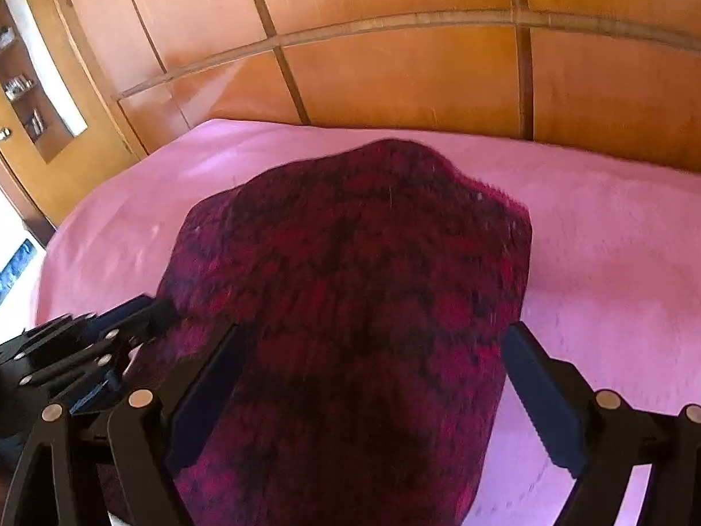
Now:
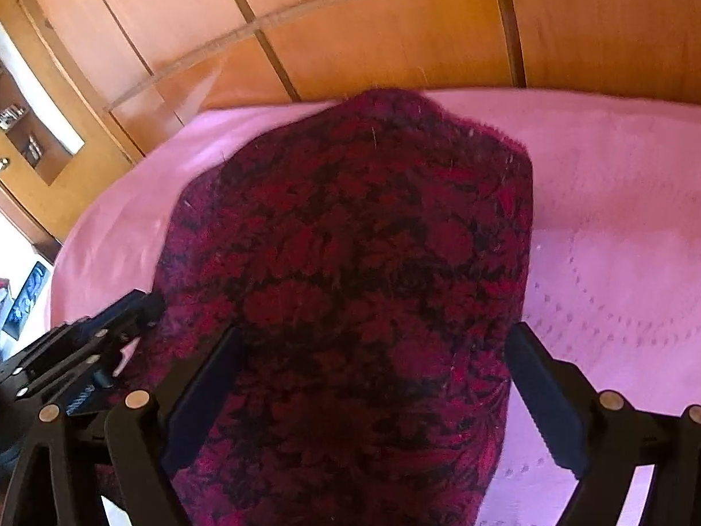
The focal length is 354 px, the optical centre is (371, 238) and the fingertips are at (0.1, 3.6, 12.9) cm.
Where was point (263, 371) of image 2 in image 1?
[269, 414]
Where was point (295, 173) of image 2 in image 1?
[310, 220]
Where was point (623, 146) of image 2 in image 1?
[620, 212]
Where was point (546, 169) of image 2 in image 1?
[544, 229]
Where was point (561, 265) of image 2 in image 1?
[548, 327]
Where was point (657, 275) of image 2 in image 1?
[636, 343]
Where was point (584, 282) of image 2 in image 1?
[567, 344]
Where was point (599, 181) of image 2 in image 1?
[593, 247]
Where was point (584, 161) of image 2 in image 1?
[582, 225]
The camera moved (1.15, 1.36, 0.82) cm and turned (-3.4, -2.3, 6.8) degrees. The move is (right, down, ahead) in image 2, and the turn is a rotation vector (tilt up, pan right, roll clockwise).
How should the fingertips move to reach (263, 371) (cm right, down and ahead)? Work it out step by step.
Match in image 1: (269, 414)
Lens distortion: noticeable, but triangulation still works here
With the camera's turn undone = (269, 414) rotated by (3.4, 2.3, -6.8) degrees = (306, 397)
Parallax in x = 306 − 263 = 43 px
Pixels from centre = 306 − 371 = -65 px
Depth = (focal length × move right − pixels from centre × move ahead) / parallax = (354 × 1.15 − (-65) × 0.82) / 43 = (407.1 − (-53.3)) / 43 = 460.4 / 43 = 10.7 cm
Right of the camera ≈ -3.6 cm
Down from the camera ≈ 4.4 cm
Offset = (right, down, depth) − fingertips = (-3.6, 4.4, 10.7) − (0.1, 3.6, 12.9) = (-3.7, 0.8, -2.2) cm
Between the fingers? maybe
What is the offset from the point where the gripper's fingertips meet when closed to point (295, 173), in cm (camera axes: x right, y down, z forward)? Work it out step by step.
Match in image 1: (310, 220)
Lens distortion: small
With the camera's turn undone = (310, 220) rotated by (3.4, 2.3, -6.8) degrees = (321, 206)
Parallax in y = 206 − 173 = 33 px
Pixels from centre = 206 − 238 = -32 px
Depth = (focal length × move down − pixels from centre × move ahead) / parallax = (354 × 1.36 − (-32) × 0.82) / 33 = (481.44 − (-26.24)) / 33 = 507.68 / 33 = 15.4 cm
Right of the camera = (x − centre x) × depth / focal length = (295 − 371) × 15.4 / 354 = -3.3 cm
Down from the camera = (y − centre y) × depth / focal length = (173 − 238) × 15.4 / 354 = -2.8 cm
Offset = (right, down, depth) − fingertips = (-3.3, -2.8, 15.4) − (0.1, 3.6, 12.9) = (-3.4, -6.4, 2.5) cm
Between the fingers? no
